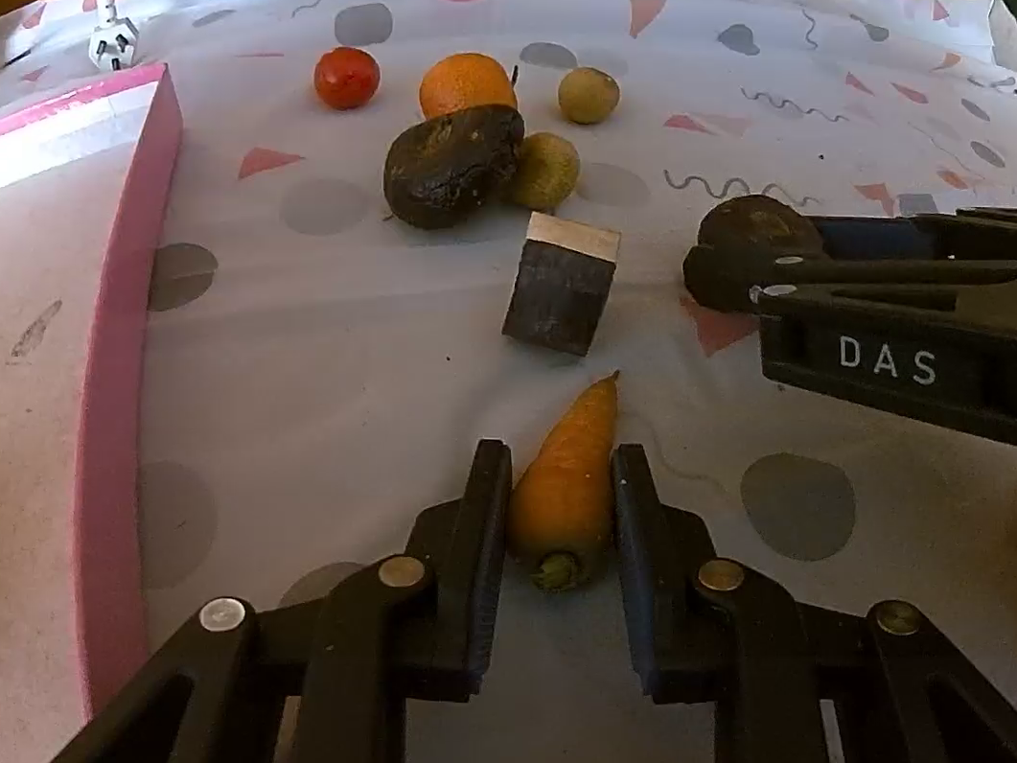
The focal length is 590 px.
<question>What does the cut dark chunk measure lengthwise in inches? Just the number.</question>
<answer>1.3</answer>
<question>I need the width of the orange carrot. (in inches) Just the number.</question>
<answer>0.7</answer>
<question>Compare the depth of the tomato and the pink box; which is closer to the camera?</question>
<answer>pink box</answer>
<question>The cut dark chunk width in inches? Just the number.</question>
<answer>0.9</answer>
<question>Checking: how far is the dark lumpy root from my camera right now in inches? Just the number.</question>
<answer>6.6</answer>
